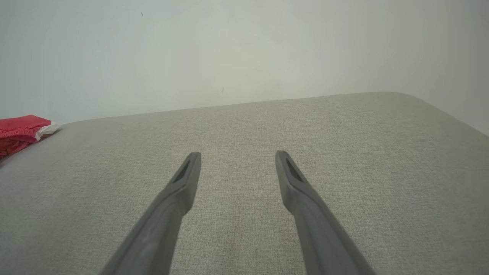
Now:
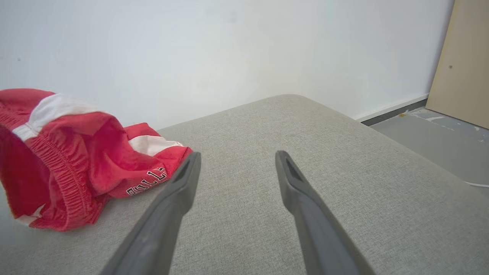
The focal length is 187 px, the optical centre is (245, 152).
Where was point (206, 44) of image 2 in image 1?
[317, 22]
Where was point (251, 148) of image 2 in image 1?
[370, 142]
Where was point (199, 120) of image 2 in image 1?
[297, 101]
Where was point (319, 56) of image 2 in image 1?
[446, 55]
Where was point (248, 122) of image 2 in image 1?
[359, 113]
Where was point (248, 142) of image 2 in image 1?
[364, 135]
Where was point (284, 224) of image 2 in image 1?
[424, 238]
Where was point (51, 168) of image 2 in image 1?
moved
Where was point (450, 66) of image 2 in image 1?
out of view
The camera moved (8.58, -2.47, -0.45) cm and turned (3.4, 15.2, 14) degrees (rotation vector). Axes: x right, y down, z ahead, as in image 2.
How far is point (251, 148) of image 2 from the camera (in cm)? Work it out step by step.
Match in image 1: (370, 142)
Lens distortion: small
Corrected for the turn = (370, 142) rotated by (-3.4, -15.2, -14) degrees = (304, 133)
Shift in x = 304 − 251 = 53 px
Pixels from centre = 304 − 245 = 59 px
Depth = (focal length × move right − pixels from centre × move ahead) / shift = (187 × 8.58 − 59 × (-0.45)) / 53 = (1604.46 − (-26.55)) / 53 = 1631.01 / 53 = 30.8 cm
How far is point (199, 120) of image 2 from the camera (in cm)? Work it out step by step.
Match in image 1: (297, 101)
Lens distortion: small
Corrected for the turn = (297, 101) rotated by (-3.4, -15.2, -14) degrees = (234, 109)
Shift in x = 234 − 199 = 35 px
Pixels from centre = 234 − 245 = -11 px
Depth = (focal length × move right − pixels from centre × move ahead) / shift = (187 × 8.58 − (-11) × (-0.45)) / 35 = (1604.46 − 4.95) / 35 = 1599.51 / 35 = 45.7 cm
